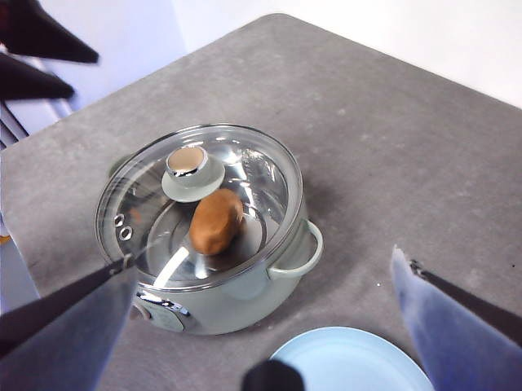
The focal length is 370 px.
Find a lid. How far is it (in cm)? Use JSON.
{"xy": [142, 226], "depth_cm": 46.5}
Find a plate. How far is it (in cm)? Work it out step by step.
Pixel: (336, 358)
Opposite edges: (272, 358), (410, 358)
Size in pixels = 410 - 272 = 138 px
Physical size ≈ 14.6 cm
Depth = focal length × physical size / size in pixels = 370 × 14.6 / 138 = 39.1 cm
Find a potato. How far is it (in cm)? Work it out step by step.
Pixel: (218, 215)
Opposite edges: (204, 253), (227, 189)
Size in pixels = √((227 - 204)² + (253 - 189)²) = 68 px
Physical size ≈ 8.6 cm
Depth = focal length × physical size / size in pixels = 370 × 8.6 / 68 = 46.8 cm
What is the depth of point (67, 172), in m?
0.67
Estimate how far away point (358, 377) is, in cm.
39.9
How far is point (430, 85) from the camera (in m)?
0.69
